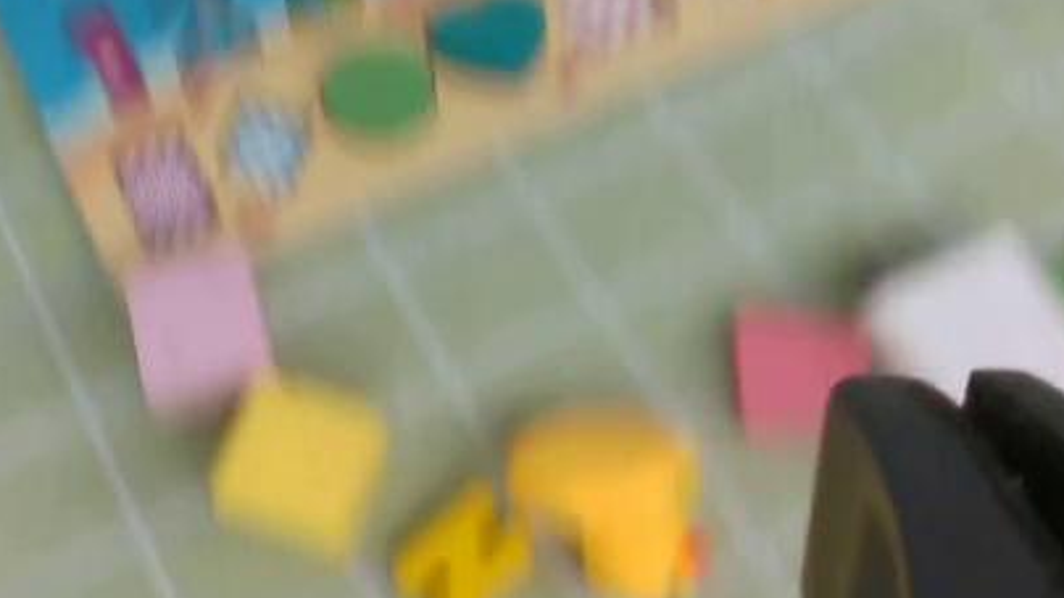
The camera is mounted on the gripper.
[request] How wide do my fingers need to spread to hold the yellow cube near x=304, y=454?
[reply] Roughly 4.1 cm
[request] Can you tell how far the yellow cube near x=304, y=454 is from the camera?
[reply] Roughly 42.2 cm
